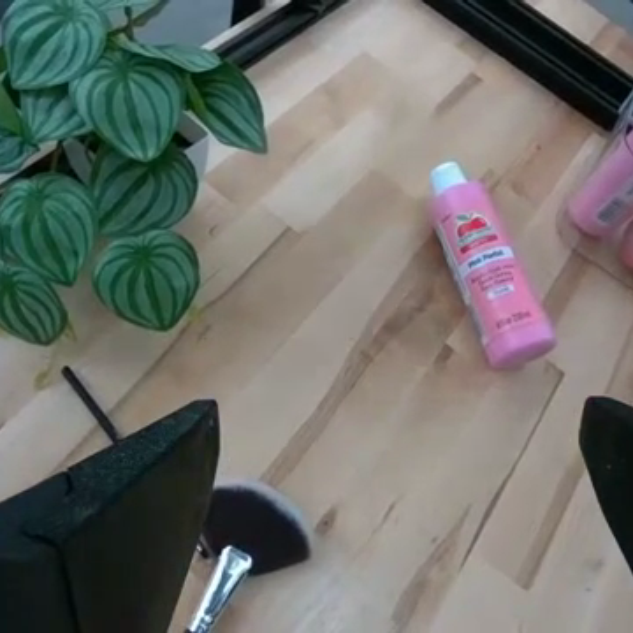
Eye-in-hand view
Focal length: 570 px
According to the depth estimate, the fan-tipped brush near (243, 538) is 316mm from the camera.
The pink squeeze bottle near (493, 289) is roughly 45mm across.
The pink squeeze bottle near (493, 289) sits 392mm from the camera.
